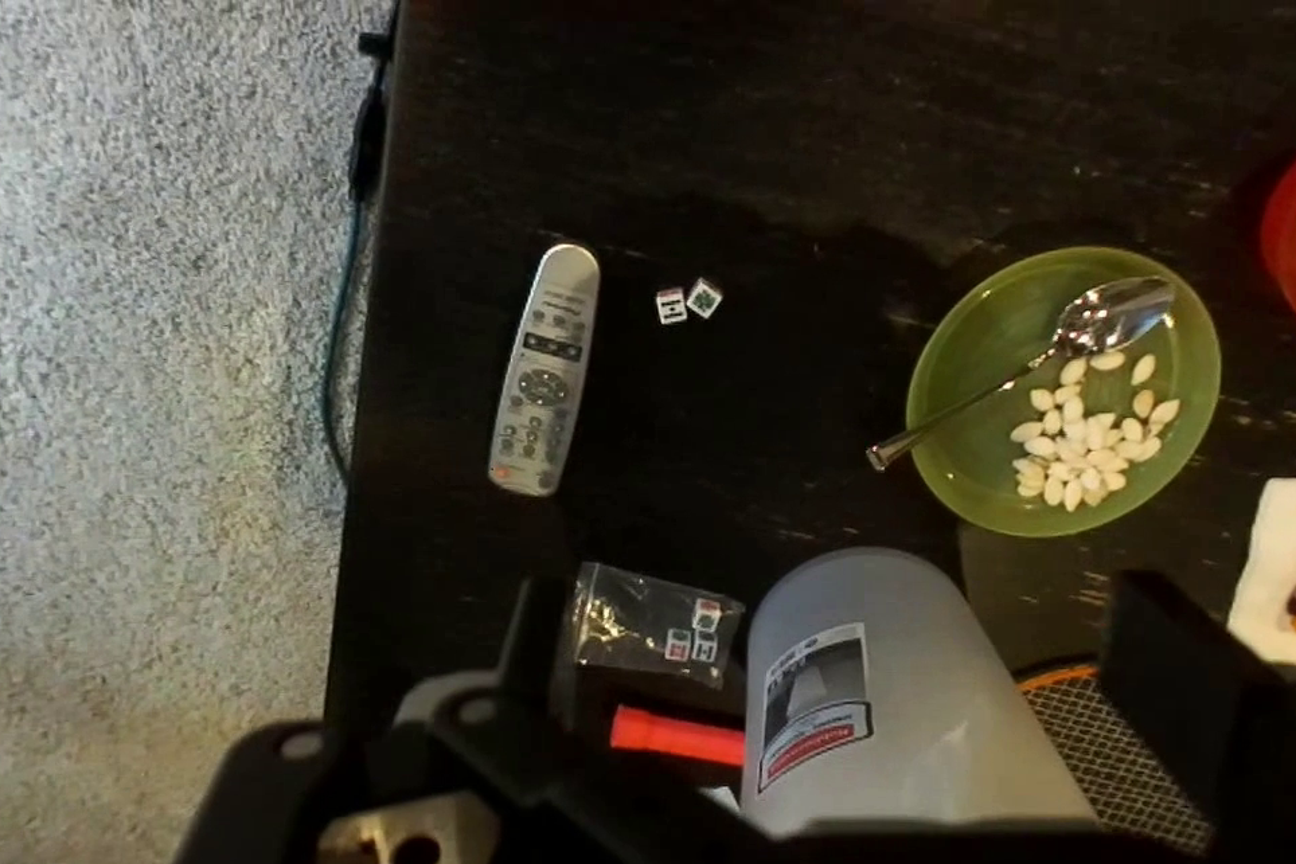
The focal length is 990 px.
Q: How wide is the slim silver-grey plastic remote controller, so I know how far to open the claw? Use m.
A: ~0.048 m
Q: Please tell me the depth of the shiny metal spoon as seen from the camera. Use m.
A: ~0.580 m
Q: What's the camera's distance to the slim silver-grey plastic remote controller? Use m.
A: ~0.594 m
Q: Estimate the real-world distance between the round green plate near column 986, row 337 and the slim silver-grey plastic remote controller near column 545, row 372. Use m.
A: ~0.268 m
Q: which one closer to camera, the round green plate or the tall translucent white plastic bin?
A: The tall translucent white plastic bin
